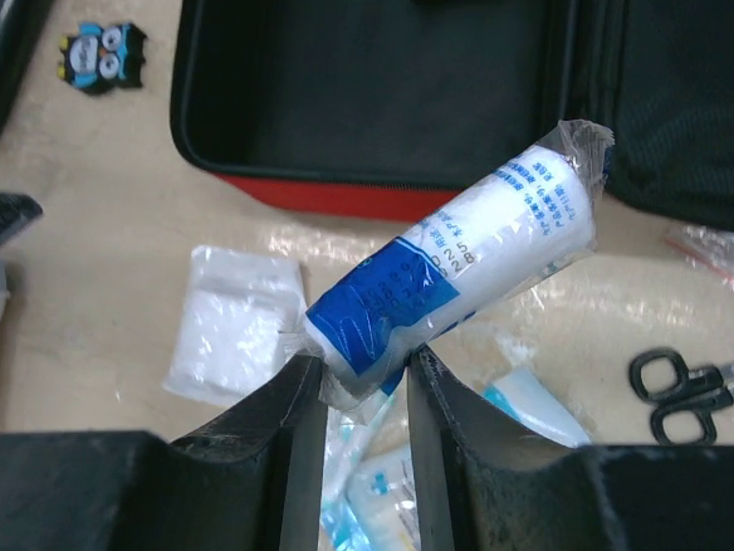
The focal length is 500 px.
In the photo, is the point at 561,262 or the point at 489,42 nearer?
the point at 561,262

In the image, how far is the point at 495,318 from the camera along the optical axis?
31.8 cm

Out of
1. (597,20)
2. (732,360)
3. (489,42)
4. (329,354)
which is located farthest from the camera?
(489,42)

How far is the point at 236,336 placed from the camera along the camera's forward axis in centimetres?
33.9

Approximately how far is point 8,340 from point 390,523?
34.5 centimetres

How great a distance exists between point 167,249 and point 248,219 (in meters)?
0.070

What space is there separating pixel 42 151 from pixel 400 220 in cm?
31.9

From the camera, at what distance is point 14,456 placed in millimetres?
33

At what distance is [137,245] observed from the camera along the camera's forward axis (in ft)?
1.279

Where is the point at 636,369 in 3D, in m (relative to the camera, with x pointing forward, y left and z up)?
(0.291, -0.162, -0.056)

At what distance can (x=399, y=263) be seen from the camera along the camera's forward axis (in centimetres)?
13.3

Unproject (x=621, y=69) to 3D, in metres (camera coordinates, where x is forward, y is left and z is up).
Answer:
(0.227, -0.117, 0.095)

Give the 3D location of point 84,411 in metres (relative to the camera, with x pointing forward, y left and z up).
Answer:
(0.384, 0.221, -0.107)

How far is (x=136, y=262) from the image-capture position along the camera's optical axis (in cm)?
38.8

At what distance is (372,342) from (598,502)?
0.099 meters

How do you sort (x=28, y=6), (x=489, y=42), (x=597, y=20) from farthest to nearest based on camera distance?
(x=28, y=6)
(x=489, y=42)
(x=597, y=20)

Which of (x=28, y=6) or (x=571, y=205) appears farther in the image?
(x=28, y=6)

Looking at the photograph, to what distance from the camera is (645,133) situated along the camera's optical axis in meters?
0.226

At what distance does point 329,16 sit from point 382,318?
0.314 metres

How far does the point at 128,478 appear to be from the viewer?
0.106ft

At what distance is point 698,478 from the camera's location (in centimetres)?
3.1

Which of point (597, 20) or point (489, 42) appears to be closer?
point (597, 20)
